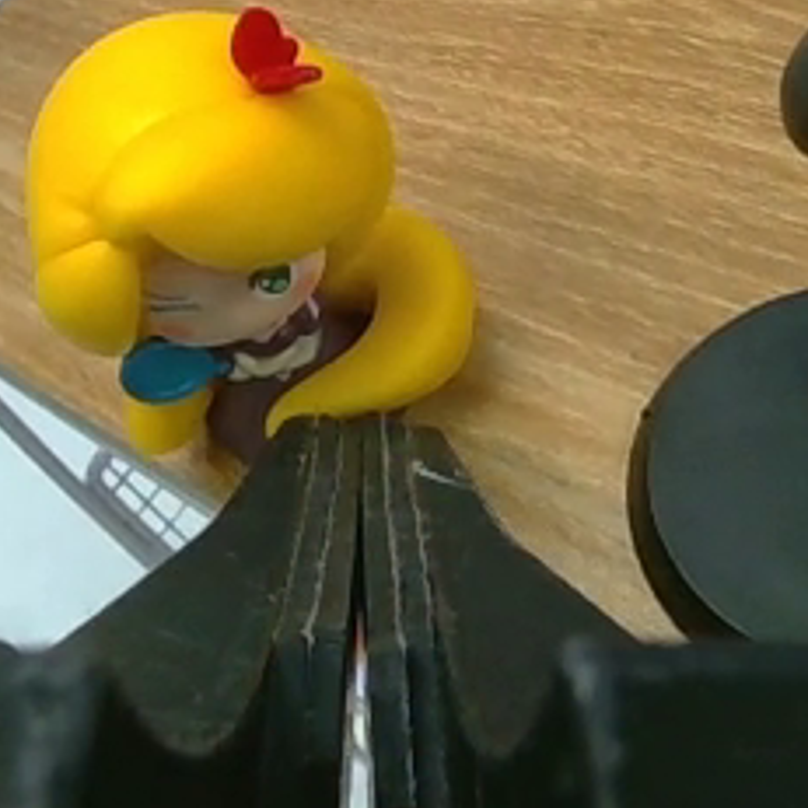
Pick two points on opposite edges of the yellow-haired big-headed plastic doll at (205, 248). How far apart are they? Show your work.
Real size ≈ 3.6 cm
Endpoints: (59, 327), (392, 148)
Size in the image = √((392 - 59)² + (327 - 148)²) = 378 px
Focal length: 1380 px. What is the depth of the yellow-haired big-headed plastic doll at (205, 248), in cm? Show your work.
Depth = focal length × real size / size in the image = 1380 × 3.6 / 378 = 13.1 cm
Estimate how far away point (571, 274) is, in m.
0.163
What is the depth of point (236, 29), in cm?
12.6
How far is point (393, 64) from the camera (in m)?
0.191
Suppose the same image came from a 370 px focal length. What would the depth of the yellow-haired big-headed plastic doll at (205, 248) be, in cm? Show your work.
Depth = focal length × real size / size in the image = 370 × 3.6 / 378 = 3.5 cm
